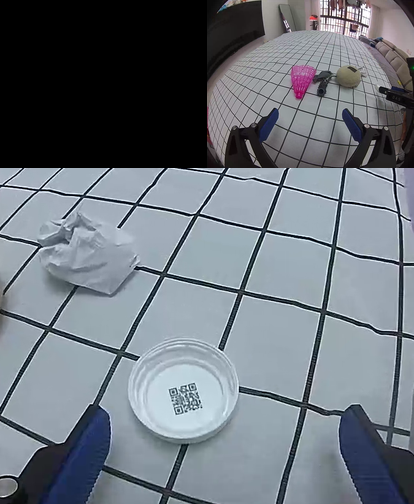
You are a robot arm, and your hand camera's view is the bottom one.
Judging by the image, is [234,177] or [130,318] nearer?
[130,318]

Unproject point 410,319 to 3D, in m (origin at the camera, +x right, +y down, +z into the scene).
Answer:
(0.098, -0.007, 0.162)

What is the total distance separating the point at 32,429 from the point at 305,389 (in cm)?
11.0

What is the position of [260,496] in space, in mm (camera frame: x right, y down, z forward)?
(18, 56, 122)

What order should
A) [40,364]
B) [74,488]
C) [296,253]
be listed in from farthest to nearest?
[296,253] > [40,364] > [74,488]

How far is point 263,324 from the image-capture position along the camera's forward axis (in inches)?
6.41

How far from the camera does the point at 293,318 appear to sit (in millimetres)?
164

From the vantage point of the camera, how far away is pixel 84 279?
168 millimetres

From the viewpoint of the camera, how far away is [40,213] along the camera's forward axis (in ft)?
0.69

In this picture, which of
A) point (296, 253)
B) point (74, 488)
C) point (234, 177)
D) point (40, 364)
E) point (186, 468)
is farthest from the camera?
point (234, 177)

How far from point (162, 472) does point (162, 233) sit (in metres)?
0.12

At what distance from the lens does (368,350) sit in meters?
0.15

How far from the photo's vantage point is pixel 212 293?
0.17 metres

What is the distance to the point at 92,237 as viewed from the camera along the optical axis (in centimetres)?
16.2

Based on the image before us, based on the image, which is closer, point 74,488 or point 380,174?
point 74,488

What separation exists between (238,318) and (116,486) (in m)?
0.09

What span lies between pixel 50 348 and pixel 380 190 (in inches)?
8.84

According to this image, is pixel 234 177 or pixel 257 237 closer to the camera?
pixel 257 237

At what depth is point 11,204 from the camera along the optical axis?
8.65 inches

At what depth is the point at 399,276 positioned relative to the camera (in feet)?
0.58

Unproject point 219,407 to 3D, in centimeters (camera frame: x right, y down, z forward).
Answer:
(0.5, 2.7, 14.1)

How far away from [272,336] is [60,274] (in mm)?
101

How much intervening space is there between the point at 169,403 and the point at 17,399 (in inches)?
2.59
